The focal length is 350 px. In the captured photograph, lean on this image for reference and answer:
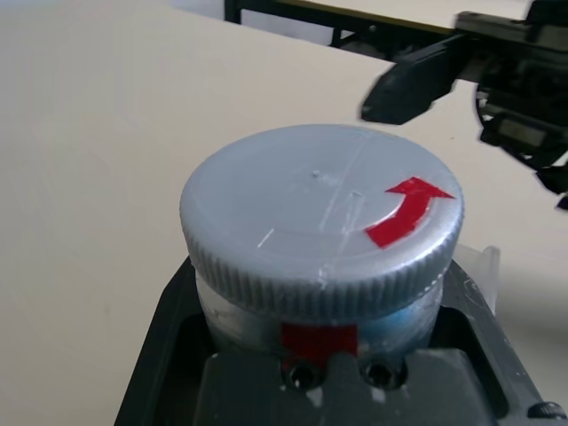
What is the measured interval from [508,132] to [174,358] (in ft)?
0.61

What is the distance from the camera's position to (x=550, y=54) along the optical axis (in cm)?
15.8

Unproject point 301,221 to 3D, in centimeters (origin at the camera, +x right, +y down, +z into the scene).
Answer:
(0.3, 0.1, 6.4)

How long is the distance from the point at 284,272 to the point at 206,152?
33.4cm

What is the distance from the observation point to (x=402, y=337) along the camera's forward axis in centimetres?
7.0

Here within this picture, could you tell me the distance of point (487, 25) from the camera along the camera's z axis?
16.8cm

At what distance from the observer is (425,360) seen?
0.06m

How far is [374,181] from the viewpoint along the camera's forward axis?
0.07m

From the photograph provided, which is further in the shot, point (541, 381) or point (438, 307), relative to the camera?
point (541, 381)

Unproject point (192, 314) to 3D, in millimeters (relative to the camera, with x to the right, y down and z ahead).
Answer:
(-21, 23, 79)

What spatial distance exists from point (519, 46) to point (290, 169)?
0.15 metres

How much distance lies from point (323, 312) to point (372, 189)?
28 mm

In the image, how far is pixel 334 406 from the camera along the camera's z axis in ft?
0.18

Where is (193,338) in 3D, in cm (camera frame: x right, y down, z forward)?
(-2.1, 2.9, 8.0)

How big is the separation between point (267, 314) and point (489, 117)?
0.18m

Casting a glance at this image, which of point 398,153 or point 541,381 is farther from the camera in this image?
point 541,381

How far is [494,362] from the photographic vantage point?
0.07 m

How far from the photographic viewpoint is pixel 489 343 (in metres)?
0.07

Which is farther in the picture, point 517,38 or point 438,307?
point 517,38

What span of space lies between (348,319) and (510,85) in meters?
0.17

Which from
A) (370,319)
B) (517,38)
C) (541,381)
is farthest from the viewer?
(541,381)

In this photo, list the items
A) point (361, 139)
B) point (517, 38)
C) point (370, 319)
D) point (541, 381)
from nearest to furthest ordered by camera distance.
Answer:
point (370, 319), point (361, 139), point (517, 38), point (541, 381)

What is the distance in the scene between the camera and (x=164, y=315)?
79 mm
